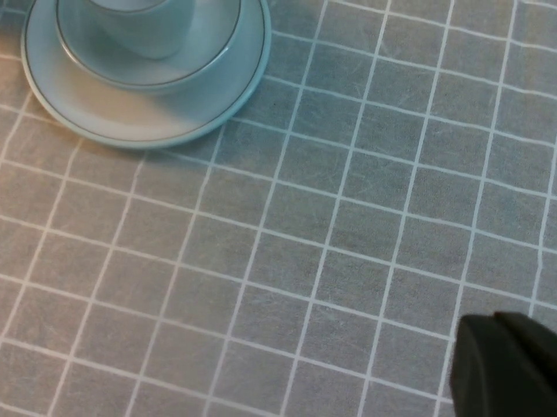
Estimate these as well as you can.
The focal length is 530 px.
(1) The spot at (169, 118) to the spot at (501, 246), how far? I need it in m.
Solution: Straight line: 0.255 m.
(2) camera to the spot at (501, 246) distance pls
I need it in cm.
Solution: I'd estimate 36.7 cm.
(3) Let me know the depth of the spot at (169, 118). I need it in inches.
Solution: Estimated at 15.1 in.
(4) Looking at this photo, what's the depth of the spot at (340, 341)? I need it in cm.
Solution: I'd estimate 35.4 cm.
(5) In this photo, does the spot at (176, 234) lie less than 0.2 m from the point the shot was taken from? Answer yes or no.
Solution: No.
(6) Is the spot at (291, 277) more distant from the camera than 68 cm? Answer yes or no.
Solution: No.
